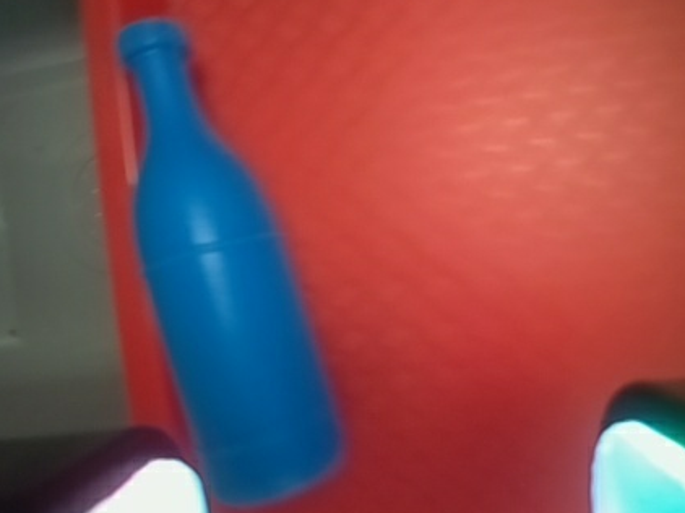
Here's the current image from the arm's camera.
The camera is separated from the bottle by 11.5 centimeters.
The estimated width of the bottle is 3.1 centimeters.
Physically, the bottle is about 11.2 centimeters in length.
